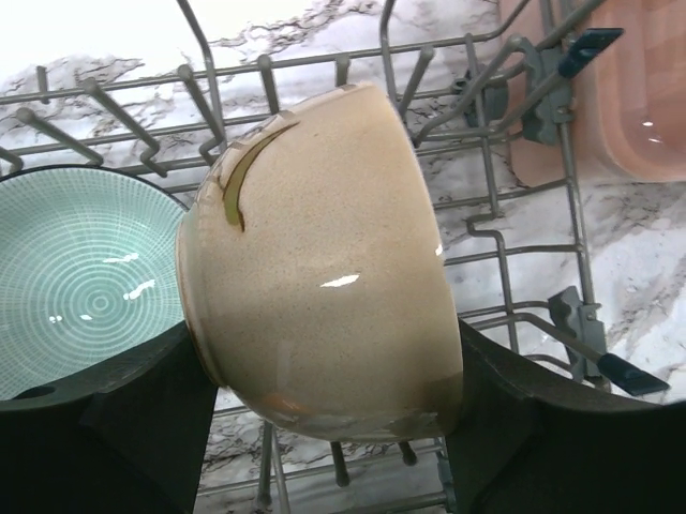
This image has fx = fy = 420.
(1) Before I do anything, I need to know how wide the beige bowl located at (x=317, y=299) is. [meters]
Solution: 0.066 metres
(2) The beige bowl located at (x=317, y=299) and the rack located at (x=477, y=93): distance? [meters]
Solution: 0.165 metres
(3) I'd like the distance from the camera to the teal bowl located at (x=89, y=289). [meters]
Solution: 0.196 metres
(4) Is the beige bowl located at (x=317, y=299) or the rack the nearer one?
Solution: the beige bowl
